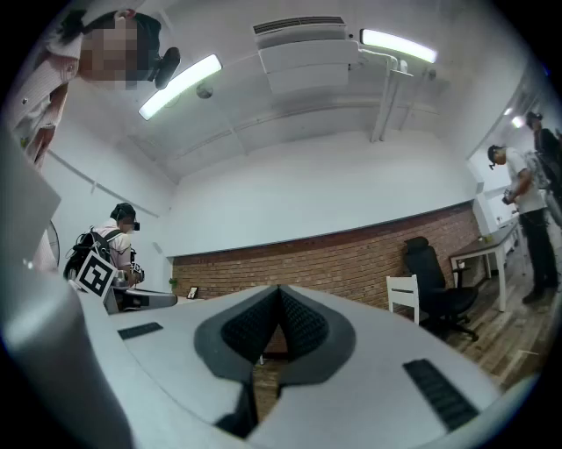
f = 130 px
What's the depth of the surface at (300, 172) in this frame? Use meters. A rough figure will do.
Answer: 1.8
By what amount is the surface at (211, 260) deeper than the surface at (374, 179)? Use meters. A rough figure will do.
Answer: 0.3
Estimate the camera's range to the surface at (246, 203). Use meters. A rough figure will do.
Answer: 1.8
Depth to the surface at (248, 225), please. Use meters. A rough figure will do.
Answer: 1.7
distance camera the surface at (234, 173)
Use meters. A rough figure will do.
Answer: 2.1
